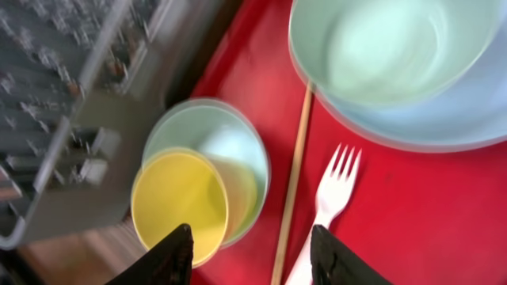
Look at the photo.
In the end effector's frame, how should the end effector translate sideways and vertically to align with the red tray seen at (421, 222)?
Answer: 12.6 cm right, then 6.1 cm down
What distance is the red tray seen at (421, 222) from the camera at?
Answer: 18.8 cm
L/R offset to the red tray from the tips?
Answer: 12.6 cm right
